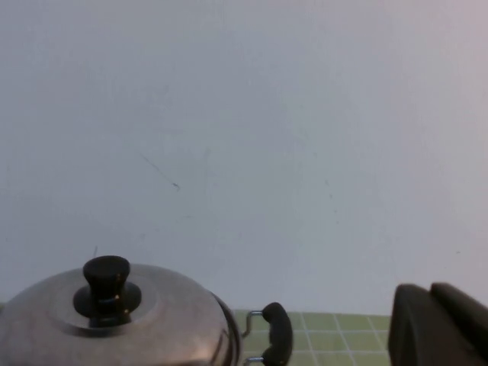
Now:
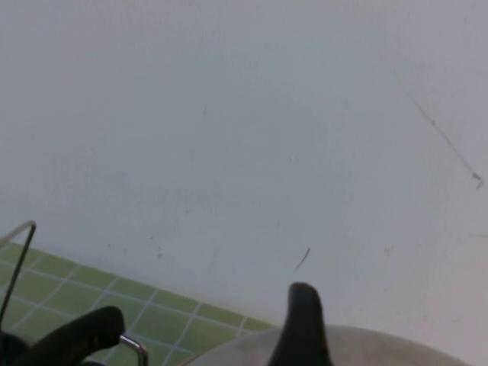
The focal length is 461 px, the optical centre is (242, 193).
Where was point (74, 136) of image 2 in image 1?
out of view
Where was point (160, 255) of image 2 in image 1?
out of view
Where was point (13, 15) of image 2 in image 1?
out of view
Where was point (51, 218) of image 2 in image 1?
out of view
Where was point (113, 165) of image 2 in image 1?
out of view
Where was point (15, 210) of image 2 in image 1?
out of view
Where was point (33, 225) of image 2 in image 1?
out of view
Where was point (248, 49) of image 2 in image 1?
[32, 123]
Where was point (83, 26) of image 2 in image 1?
out of view
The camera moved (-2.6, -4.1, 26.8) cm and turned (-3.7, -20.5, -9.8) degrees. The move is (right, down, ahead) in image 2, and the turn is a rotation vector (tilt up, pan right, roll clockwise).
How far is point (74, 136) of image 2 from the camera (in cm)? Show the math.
Same point in image 1: out of view, so can't triangulate
Estimated depth: about 43.5 cm
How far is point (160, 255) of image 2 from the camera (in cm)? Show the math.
Same point in image 1: out of view, so can't triangulate
Estimated depth: about 46.8 cm
